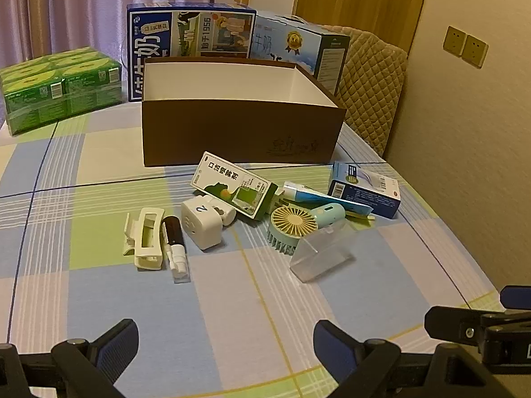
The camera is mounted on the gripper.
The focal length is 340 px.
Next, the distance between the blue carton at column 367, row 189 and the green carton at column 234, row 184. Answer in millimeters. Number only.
211
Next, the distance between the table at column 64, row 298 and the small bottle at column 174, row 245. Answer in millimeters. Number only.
146
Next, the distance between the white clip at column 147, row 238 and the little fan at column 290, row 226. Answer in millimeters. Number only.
177
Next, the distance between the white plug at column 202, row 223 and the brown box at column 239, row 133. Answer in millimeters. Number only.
207
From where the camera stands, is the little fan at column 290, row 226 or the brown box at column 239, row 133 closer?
little fan
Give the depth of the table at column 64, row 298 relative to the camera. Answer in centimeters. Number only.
34.7
